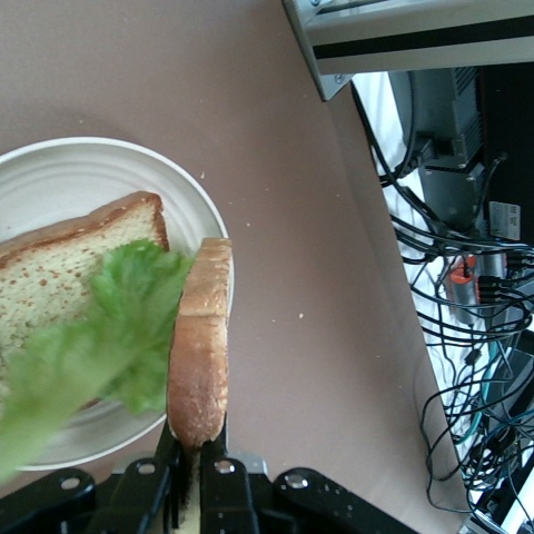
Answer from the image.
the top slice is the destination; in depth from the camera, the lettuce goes closer
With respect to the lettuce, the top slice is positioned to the right in the frame.
